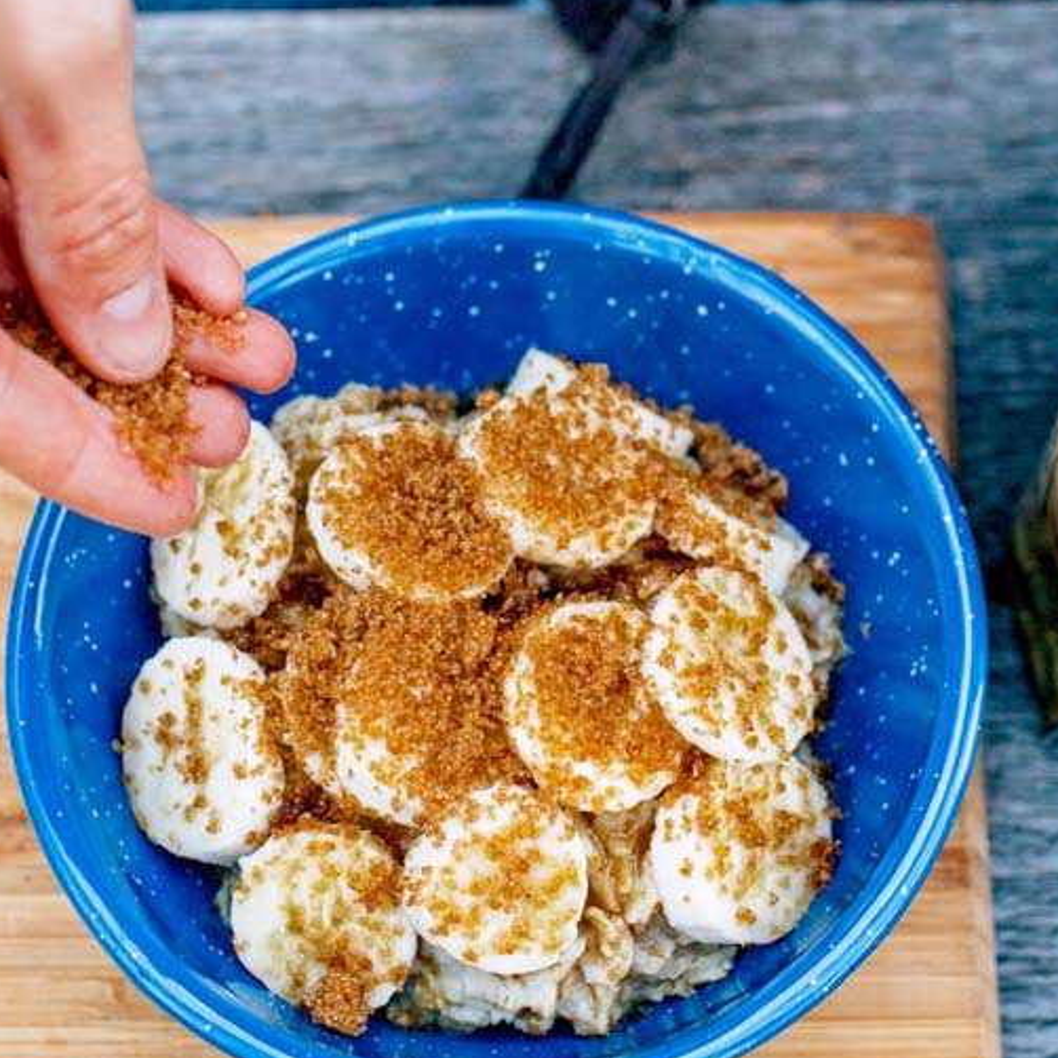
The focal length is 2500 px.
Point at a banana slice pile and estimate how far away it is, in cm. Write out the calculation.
Position in the image: (483, 702)
Endpoints: (144, 675), (814, 726)
Size in pixels = sqrt((814 - 144)^2 + (726 - 675)^2) = 672 px
Physical size ≈ 10.3 cm
Distance = focal length * physical size / size in pixels = 2500 * 10.3 / 672 = 38.3 cm
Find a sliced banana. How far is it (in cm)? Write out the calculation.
Position in the image: (199, 751)
Endpoints: (188, 635), (213, 865)
Size in pixels = sqrt((213 - 188)^2 + (865 - 635)^2) = 231 px
Physical size ≈ 3.5 cm
Distance = focal length * physical size / size in pixels = 2500 * 3.5 / 231 = 37.9 cm
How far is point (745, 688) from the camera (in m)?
0.38
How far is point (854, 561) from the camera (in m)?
0.41
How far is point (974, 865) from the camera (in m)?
0.40
